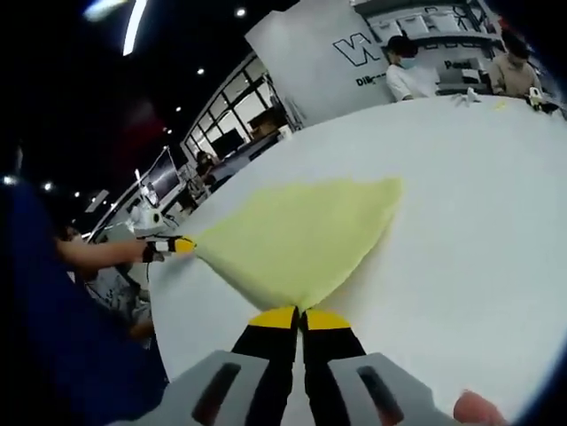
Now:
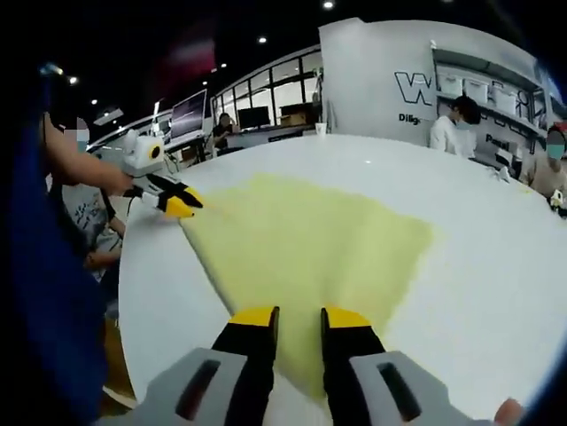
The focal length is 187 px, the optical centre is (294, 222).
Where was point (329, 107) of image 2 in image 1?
[290, 104]
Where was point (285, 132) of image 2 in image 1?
[262, 144]
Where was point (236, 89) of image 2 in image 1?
[201, 123]
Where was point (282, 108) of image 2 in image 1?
[250, 122]
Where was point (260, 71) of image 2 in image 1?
[214, 98]
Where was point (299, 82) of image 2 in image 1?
[254, 93]
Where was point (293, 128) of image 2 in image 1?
[267, 137]
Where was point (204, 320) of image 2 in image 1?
[210, 347]
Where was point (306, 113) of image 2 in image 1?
[271, 118]
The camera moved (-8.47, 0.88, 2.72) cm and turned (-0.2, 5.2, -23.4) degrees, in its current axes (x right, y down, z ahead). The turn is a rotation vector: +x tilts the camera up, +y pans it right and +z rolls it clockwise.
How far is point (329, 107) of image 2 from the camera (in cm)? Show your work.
Same point in image 1: (290, 104)
Lens distortion: too large to triangulate
Depth by eye ≈ 250.6 cm
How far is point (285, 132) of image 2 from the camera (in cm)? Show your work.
Same point in image 1: (262, 144)
Lens distortion: too large to triangulate
Depth by eye ≈ 234.3 cm
